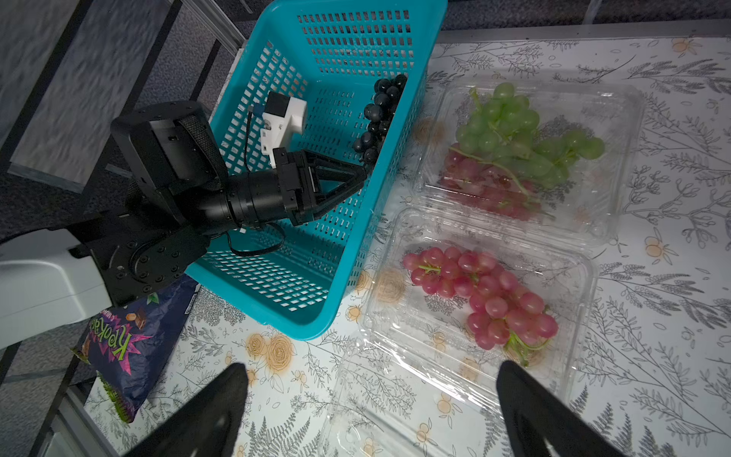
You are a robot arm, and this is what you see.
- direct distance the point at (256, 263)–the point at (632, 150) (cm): 43.4
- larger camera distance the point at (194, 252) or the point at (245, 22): point at (245, 22)
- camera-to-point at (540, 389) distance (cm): 8.0
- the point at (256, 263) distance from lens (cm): 33.4
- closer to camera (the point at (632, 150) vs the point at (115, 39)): point at (632, 150)
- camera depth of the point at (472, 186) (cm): 26.1
